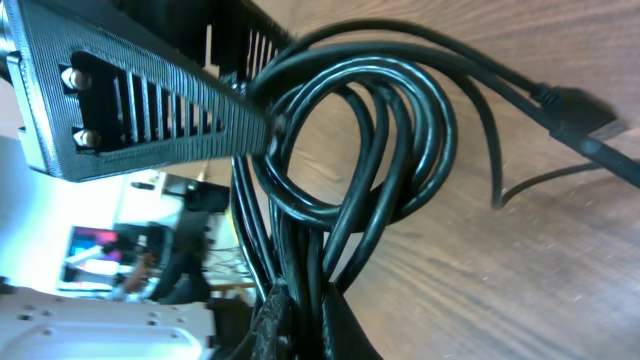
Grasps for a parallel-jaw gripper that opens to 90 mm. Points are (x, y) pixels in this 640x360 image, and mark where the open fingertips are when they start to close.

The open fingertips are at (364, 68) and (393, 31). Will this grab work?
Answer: No

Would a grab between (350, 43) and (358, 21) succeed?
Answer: No

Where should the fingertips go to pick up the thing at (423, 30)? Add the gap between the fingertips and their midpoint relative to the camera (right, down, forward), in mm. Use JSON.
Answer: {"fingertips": [[395, 41], [406, 17]], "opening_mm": 35, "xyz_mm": [119, -210, 458]}

